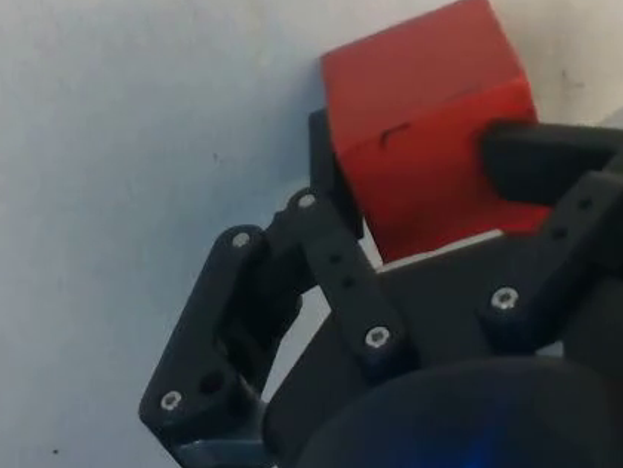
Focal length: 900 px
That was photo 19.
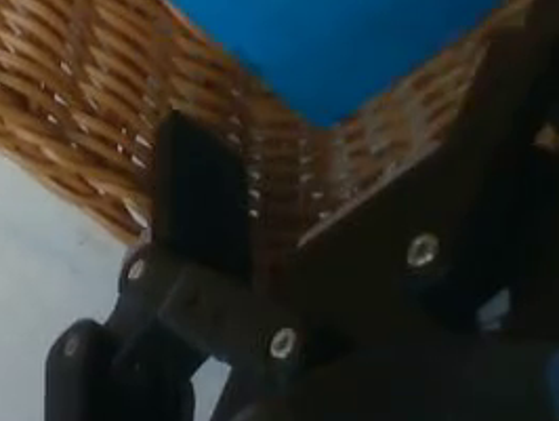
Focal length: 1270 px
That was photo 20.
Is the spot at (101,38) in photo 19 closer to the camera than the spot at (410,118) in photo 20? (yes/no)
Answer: yes
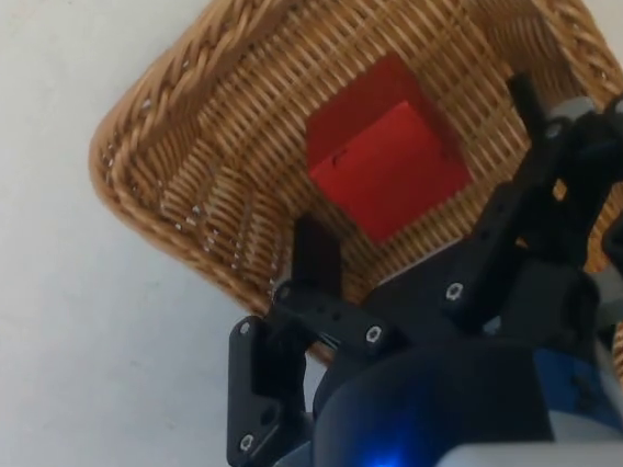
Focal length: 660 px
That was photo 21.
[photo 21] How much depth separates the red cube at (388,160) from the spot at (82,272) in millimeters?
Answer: 125
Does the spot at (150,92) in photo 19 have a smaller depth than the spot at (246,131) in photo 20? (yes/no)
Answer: yes
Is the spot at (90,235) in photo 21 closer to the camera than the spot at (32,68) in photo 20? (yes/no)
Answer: no
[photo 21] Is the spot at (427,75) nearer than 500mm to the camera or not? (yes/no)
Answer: yes
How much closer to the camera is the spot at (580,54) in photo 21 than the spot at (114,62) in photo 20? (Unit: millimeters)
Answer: 49
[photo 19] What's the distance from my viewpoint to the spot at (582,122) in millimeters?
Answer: 281
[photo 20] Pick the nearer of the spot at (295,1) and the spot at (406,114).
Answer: spot at (295,1)
